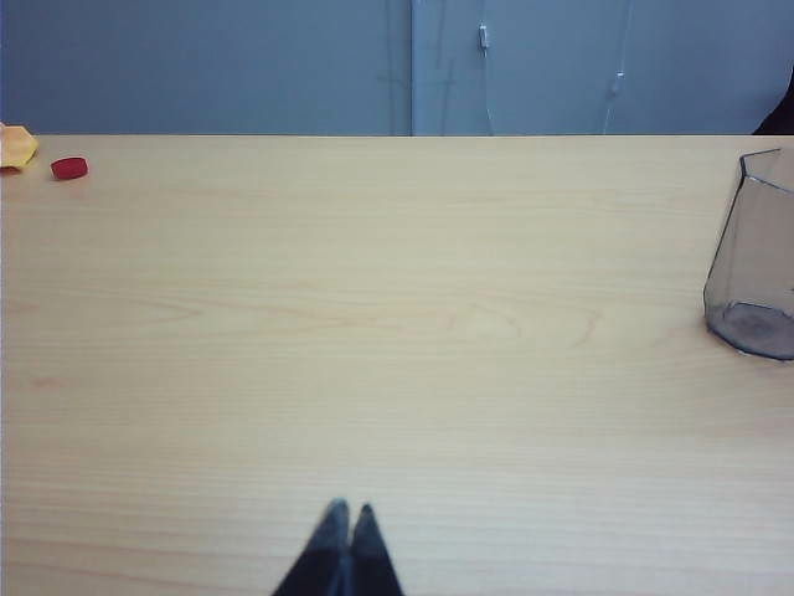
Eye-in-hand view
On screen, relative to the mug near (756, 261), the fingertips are lower.
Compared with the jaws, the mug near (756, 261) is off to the right.
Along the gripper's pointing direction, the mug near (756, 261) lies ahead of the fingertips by 8 inches.
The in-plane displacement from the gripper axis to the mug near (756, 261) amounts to 8 inches right and 2 inches down.
